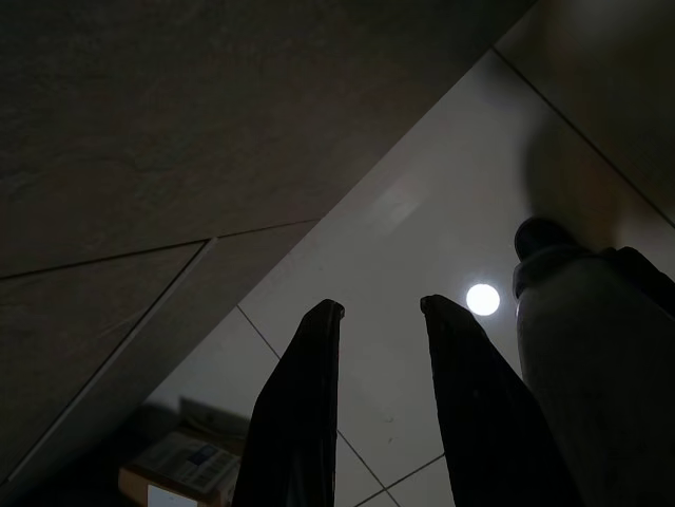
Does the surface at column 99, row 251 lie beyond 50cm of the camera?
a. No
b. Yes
a
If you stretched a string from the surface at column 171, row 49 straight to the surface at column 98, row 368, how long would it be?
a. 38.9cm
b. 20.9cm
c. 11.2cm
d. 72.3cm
a
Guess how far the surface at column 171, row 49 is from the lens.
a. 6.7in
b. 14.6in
a
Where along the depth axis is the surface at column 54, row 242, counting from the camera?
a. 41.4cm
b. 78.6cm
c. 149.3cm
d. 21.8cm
d
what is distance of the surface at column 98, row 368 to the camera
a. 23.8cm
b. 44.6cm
b
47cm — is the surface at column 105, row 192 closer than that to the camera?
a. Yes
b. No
a
